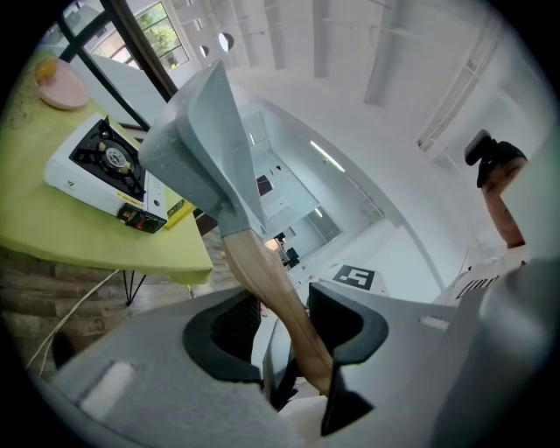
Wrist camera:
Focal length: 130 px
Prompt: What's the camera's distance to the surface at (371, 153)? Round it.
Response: Somewhere near 130 centimeters.

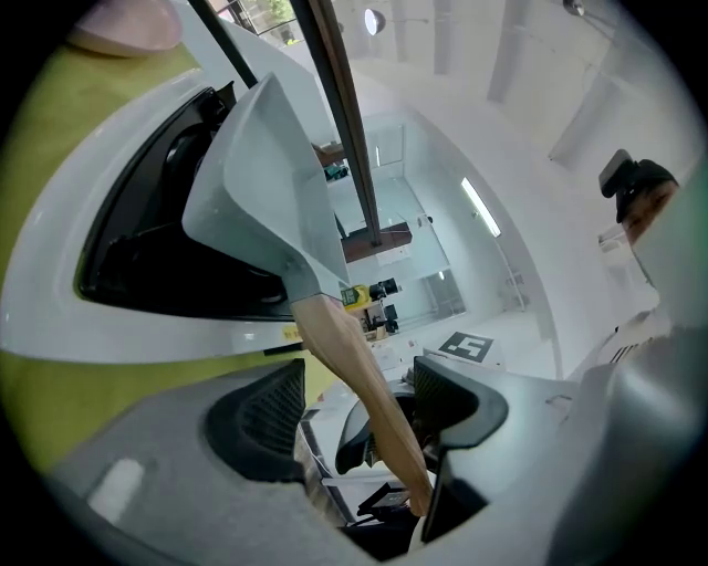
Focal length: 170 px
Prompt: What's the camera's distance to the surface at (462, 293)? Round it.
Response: Somewhere near 287 centimeters.

